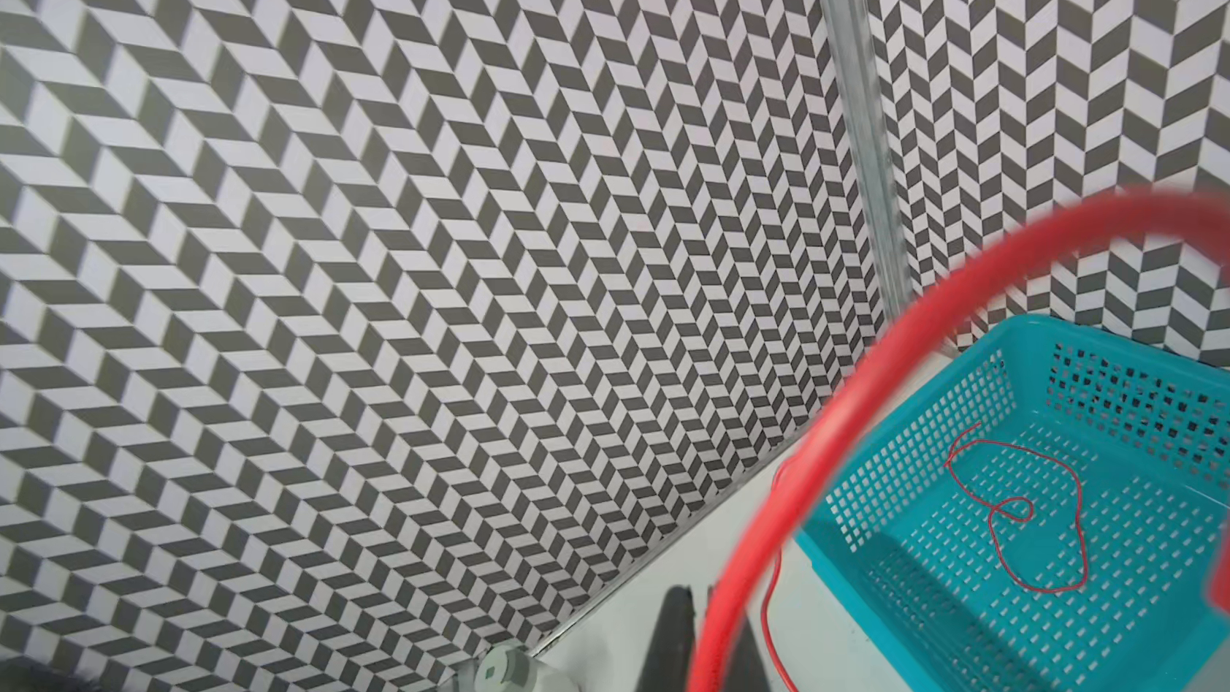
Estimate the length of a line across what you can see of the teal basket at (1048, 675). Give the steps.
Real size ≈ 34.2 cm
Opposite edges: (913, 688), (1199, 364)
Size in pixels = √((1199 - 913)² + (688 - 364)²) = 432 px
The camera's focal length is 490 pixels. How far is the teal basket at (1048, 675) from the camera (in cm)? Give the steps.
Depth = focal length × real size / size in pixels = 490 × 34.2 / 432 = 38.8 cm
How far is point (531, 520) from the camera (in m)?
0.595
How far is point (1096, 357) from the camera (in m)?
0.468
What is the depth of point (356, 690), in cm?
57.1
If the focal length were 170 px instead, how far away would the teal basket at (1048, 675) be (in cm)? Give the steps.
Depth = focal length × real size / size in pixels = 170 × 34.2 / 432 = 13.5 cm
